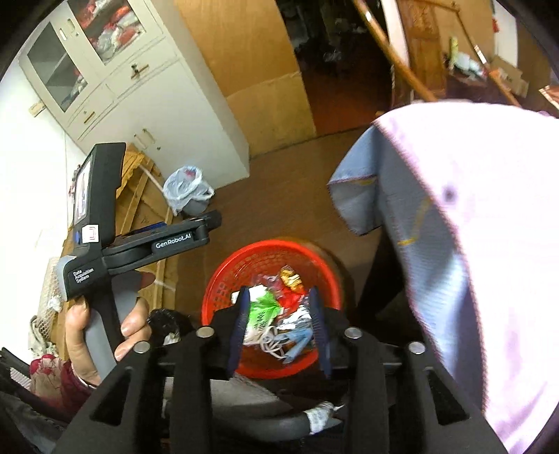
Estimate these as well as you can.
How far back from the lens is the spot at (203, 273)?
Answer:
1.029 metres.
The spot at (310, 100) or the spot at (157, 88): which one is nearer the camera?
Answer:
The spot at (157, 88).
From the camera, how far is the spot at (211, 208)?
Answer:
1.250 metres.
